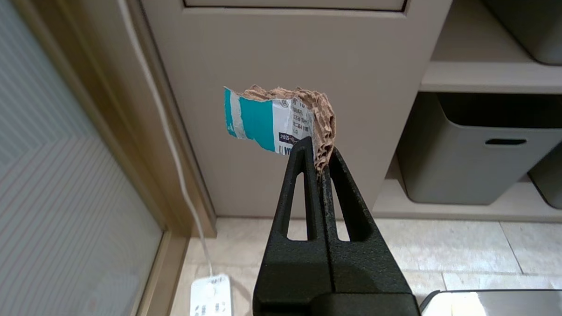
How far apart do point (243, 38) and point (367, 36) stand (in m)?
0.177

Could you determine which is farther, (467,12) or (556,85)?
(467,12)

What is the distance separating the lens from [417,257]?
755mm

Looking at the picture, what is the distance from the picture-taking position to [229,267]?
0.752 metres

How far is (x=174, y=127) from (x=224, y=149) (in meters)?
0.120

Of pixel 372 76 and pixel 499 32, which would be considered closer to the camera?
pixel 372 76

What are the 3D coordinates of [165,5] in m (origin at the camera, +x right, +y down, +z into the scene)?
(-0.154, -0.204, 0.409)

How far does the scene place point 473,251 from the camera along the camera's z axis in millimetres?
761

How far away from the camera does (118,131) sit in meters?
0.484

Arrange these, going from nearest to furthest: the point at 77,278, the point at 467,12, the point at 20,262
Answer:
the point at 20,262 → the point at 77,278 → the point at 467,12

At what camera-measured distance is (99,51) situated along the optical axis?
0.413 meters

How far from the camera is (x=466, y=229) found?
0.801 meters

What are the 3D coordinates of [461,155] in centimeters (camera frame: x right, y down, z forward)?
(39.2, -0.6, 64.4)

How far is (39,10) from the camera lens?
33.8cm

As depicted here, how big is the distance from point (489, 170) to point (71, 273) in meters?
0.821

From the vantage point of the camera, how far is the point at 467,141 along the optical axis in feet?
2.012

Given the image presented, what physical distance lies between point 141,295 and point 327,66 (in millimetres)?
557
